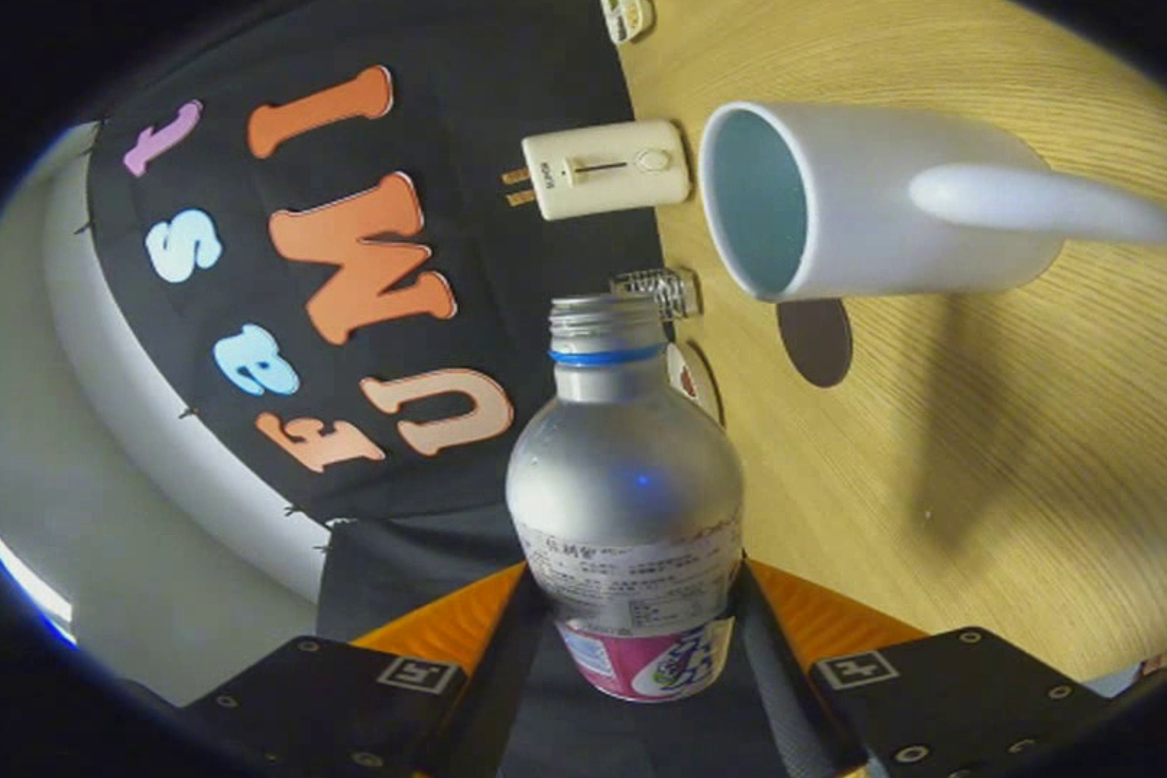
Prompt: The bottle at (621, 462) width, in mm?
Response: 56 millimeters

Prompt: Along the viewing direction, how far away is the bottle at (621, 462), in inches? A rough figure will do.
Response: 4 inches

